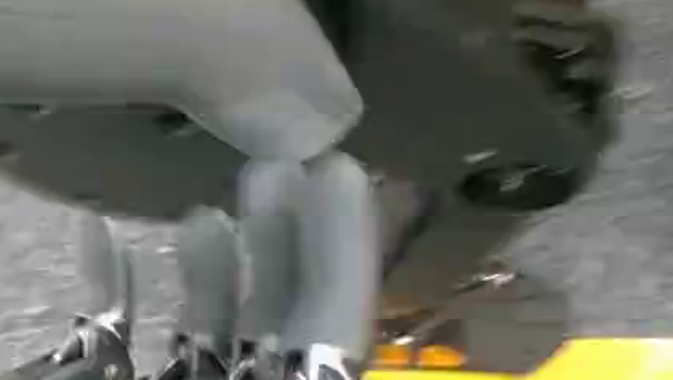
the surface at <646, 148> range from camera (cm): 64.5
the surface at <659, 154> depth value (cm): 63.5
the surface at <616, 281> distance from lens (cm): 59.9
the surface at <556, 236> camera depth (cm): 62.9
